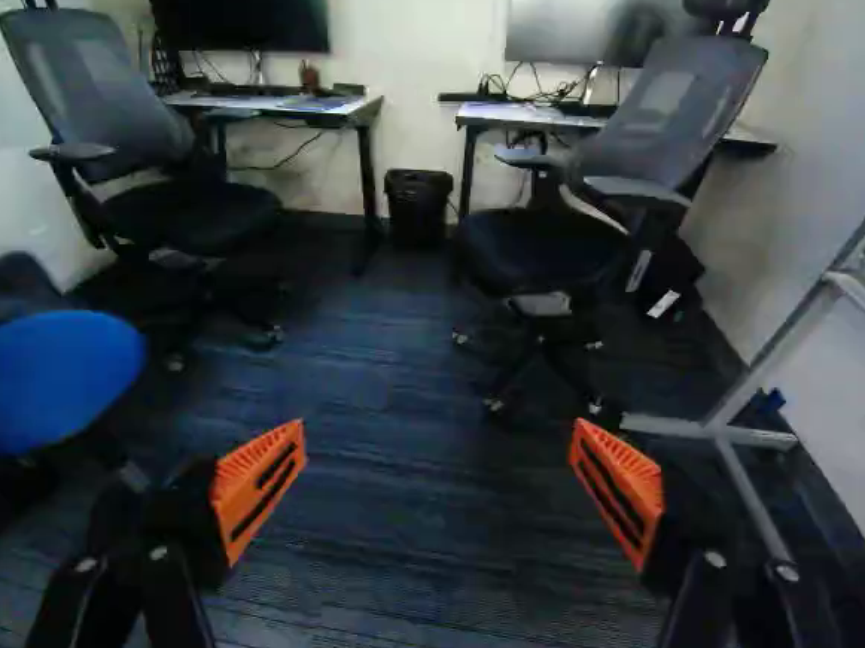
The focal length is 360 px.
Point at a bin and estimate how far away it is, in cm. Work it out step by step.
Position in the image: (417, 206)
Opposite edges: (389, 208), (445, 208)
Span in the image = 445 − 389 = 56 px
Real span ≈ 31.6 cm
Depth = focal length × real span / span in the image = 360 × 31.6 / 56 = 203.1 cm
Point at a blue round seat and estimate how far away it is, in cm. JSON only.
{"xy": [37, 383], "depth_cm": 55.6}
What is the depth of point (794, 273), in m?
1.19
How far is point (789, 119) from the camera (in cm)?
126.1
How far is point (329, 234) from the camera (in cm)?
222.4
